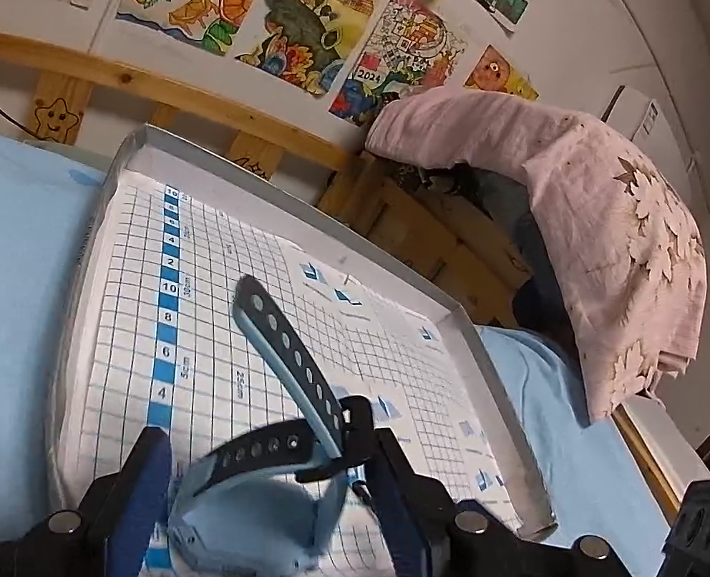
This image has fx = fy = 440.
From where the picture was taken, the light blue watch near column 254, row 532 is about 5.3 in away.
From where the picture was taken, the wooden bed rail near column 104, row 74 is about 27.3 in away.
From where the picture was taken, the pink floral cloth near column 597, row 228 is about 21.1 in away.
From where the picture was taken, the tray near column 479, row 350 is about 16.4 in away.
From where the picture was taken, pixel column 142, row 331 is about 6.8 in away.
From where the picture was taken, pixel column 499, row 194 is about 28.3 in away.
